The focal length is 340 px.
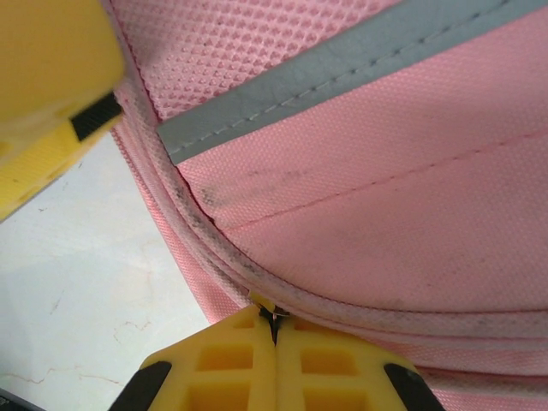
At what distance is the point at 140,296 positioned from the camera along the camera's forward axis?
22.6cm

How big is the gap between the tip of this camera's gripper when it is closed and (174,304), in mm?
143

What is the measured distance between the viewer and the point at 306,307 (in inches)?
2.95

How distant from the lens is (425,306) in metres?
0.068

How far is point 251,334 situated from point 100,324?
21.4cm

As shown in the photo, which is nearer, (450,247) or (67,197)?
(450,247)

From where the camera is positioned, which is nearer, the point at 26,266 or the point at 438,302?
the point at 438,302

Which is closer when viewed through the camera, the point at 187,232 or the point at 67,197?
the point at 187,232

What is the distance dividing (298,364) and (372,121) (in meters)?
0.047

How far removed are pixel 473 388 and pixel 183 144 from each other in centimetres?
7.9

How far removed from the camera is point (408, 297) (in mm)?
69

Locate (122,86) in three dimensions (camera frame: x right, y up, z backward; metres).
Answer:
(-0.033, 0.026, -0.074)

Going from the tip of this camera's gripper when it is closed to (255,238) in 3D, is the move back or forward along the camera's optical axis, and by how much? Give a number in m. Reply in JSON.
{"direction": "back", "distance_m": 0.020}

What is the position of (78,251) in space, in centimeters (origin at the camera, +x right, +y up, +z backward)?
(-13.9, -3.4, -24.0)

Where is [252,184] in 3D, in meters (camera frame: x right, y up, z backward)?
(-0.004, 0.004, -0.067)

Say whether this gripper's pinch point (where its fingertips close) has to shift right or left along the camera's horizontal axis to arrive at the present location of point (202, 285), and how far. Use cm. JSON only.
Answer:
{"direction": "left", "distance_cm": 2.2}

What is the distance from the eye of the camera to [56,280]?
25.1 cm

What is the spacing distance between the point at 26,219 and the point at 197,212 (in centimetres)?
24.9

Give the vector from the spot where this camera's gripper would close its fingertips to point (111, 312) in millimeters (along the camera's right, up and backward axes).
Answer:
(-115, -43, -143)

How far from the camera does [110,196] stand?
0.738ft

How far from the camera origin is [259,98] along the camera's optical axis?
0.064 m

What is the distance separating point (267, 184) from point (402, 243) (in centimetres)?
2.9

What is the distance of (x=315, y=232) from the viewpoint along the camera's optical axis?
6.9cm

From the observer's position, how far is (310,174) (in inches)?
2.51
